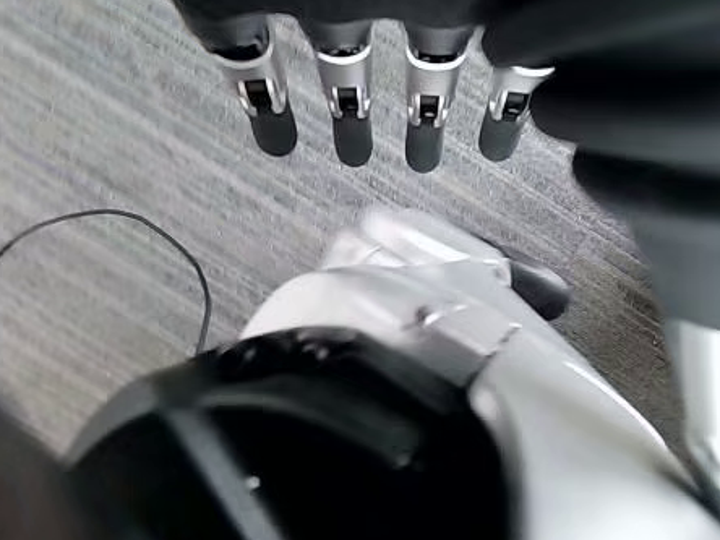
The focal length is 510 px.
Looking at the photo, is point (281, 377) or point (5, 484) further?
point (281, 377)

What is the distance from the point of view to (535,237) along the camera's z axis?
0.619m

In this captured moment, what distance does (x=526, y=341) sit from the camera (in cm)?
14.1

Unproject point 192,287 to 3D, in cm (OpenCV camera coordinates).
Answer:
(-21.0, 2.2, 68.2)

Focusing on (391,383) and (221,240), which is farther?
(221,240)

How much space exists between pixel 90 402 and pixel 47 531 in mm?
713

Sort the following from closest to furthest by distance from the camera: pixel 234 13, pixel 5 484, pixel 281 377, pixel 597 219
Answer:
1. pixel 5 484
2. pixel 234 13
3. pixel 281 377
4. pixel 597 219

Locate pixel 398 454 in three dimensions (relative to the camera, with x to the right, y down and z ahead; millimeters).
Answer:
(8, 40, 109)

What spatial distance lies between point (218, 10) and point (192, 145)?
625 mm

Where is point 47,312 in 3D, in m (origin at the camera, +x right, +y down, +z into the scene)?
(-0.391, 0.053, 0.709)

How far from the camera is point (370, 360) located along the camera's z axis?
13.0cm

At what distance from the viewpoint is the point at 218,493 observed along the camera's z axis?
10.5cm

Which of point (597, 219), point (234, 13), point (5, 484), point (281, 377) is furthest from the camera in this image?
point (597, 219)

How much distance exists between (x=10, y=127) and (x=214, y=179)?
0.265m

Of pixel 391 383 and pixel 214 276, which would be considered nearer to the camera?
pixel 391 383

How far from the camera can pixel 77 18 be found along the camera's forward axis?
0.692m

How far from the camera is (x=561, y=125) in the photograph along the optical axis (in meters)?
0.070

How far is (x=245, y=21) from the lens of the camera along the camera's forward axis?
10.2 cm

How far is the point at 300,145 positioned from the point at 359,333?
0.548 meters

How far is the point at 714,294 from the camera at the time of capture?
0.067 meters

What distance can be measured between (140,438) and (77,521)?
3.3 centimetres

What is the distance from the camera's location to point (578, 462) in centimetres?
10.4

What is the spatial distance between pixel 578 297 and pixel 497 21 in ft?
1.993
